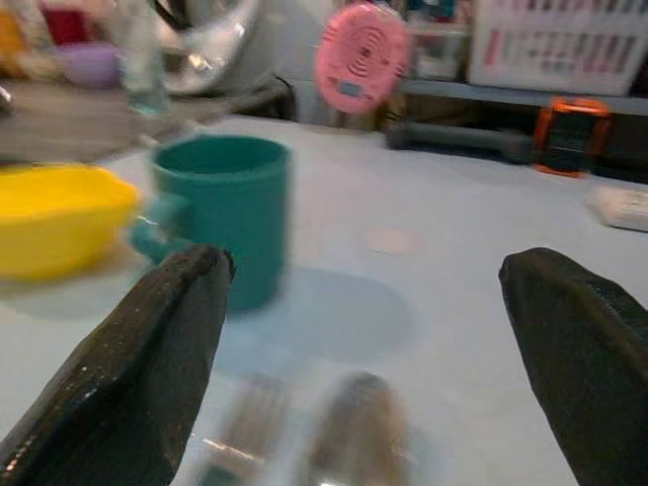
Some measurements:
<question>what is distance of pixel (528, 362) to the camera
Measure in centimetres. Round it.</question>
<answer>9</answer>
<question>From the camera, how far is pixel (365, 330), in centimetres? Round it.</question>
<answer>25</answer>
<question>Of pixel (319, 337) and pixel (197, 287), which sits deeper in the scene?</question>
<answer>pixel (319, 337)</answer>
<question>Tell me the depth offset from pixel (411, 326) to pixel (384, 224). Measure in centimetres. Round it.</question>
<answer>12</answer>
<question>For this image, determine the depth of pixel (321, 465). Measure in centimetres. Round it.</question>
<answer>15</answer>
